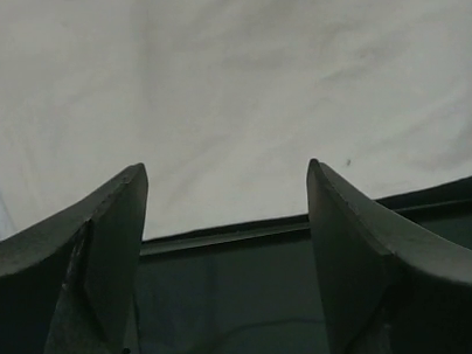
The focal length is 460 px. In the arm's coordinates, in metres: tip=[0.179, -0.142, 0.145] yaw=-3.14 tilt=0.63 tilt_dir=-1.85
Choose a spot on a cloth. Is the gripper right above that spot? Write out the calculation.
Cloth: pixel (219, 11)
Spot straight below the gripper: (182, 89)
Offset right in the picture ≈ 0.023 m
Offset up in the picture ≈ 0.046 m
Picture right, in the arm's axes = (cos(yaw), sin(yaw)) = (cos(-3.14), sin(-3.14)) = (-1.000, -0.002)
Picture up, in the arm's axes = (-sin(yaw), cos(yaw)) = (0.002, -1.000)
Move = offset right × picture right + offset up × picture up = 0.023 × (-1.000, -0.002) + 0.046 × (0.002, -1.000) = (-0.023, -0.046) m
Target = tip + move = (0.179, -0.142) + (-0.023, -0.046) = (0.156, -0.188) m
Length of the move = √((-0.023)² + (-0.046)²) = 0.051 m
Lined up (within 0.02 m)? 0.051 ≥ 0.02, so no
